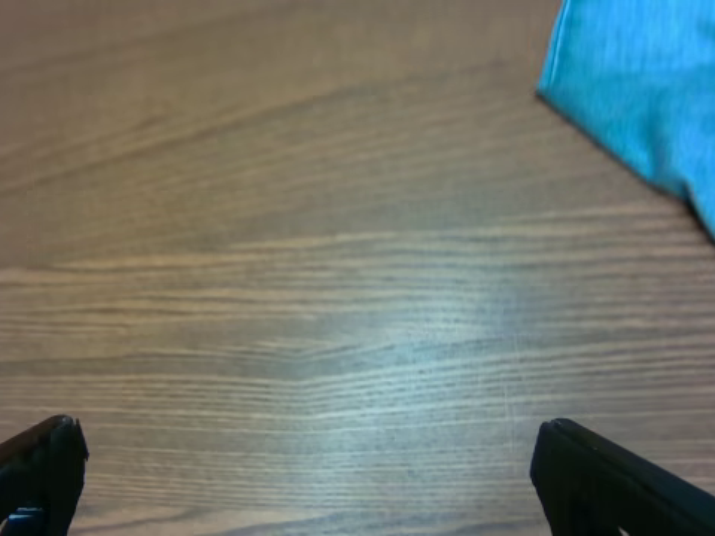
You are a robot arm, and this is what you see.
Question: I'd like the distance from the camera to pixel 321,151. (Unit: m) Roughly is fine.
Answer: roughly 0.34 meters

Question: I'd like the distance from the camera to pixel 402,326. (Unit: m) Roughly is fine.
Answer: roughly 0.29 meters

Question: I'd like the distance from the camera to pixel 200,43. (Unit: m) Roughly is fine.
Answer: roughly 0.40 meters

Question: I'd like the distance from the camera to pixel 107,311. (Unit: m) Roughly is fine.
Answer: roughly 0.32 meters

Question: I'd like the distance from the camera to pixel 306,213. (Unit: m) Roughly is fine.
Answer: roughly 0.32 meters

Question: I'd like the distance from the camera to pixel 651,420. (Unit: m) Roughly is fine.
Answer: roughly 0.25 meters

